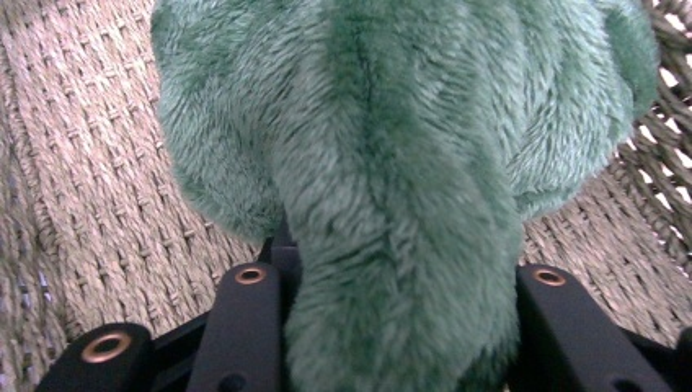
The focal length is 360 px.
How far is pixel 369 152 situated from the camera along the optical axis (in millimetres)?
67

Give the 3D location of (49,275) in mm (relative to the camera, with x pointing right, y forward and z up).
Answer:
(-134, 159, -36)

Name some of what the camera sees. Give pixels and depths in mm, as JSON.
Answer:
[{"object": "basket weave", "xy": [80, 164], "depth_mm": 177}]

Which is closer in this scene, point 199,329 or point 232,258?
point 199,329

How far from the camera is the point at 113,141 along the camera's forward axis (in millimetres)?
180

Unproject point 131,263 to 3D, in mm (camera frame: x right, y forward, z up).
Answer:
(-100, 164, -31)

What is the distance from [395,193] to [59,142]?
0.644 feet

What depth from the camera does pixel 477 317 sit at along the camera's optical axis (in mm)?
61

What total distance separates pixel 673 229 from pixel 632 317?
0.042 meters

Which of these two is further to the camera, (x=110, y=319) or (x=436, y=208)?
(x=110, y=319)

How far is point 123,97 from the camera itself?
7.30 inches

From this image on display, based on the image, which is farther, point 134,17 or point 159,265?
point 134,17

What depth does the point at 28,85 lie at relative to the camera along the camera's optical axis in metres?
0.189

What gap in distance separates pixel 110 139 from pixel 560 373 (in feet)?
0.677

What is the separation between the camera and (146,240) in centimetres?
16.6

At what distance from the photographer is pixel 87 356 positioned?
58 millimetres

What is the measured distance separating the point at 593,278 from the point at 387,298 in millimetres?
140

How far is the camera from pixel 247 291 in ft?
0.236
